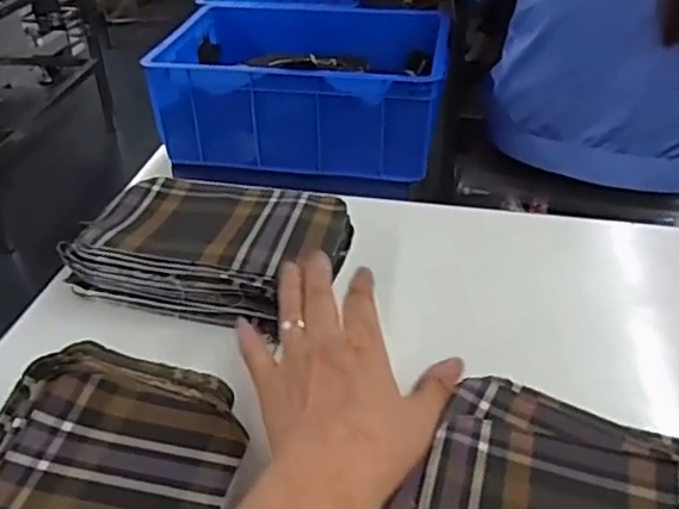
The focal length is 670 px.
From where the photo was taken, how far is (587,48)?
39.04 inches

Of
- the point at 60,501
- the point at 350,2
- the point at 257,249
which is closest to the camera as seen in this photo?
the point at 60,501

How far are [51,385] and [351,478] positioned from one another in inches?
8.37

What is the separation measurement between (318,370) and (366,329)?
0.126 ft

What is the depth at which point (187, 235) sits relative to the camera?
0.523 m

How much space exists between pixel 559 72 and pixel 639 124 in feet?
0.467

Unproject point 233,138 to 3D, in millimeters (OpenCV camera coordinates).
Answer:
(-193, -211, 1194)

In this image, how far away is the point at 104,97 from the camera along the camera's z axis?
95.05 inches

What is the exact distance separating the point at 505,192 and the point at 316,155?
0.348 metres

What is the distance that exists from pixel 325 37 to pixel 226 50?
22.4 cm

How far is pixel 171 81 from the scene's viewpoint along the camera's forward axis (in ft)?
3.778

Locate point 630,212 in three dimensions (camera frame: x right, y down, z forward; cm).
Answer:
(50.0, -7.3, 116.3)

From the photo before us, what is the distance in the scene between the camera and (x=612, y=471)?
39.5 centimetres

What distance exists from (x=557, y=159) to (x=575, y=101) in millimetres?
98

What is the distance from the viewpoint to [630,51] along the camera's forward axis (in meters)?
0.963

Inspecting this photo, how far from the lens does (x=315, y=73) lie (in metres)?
1.088

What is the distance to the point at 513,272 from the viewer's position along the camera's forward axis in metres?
0.559

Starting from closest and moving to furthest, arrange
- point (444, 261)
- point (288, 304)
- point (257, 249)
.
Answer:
1. point (288, 304)
2. point (257, 249)
3. point (444, 261)

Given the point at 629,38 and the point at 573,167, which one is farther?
the point at 573,167

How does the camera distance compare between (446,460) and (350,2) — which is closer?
(446,460)

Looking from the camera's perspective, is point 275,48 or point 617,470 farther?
point 275,48

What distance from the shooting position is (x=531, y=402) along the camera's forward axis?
435 millimetres

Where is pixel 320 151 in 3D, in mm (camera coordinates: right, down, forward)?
(-35, -182, 1172)
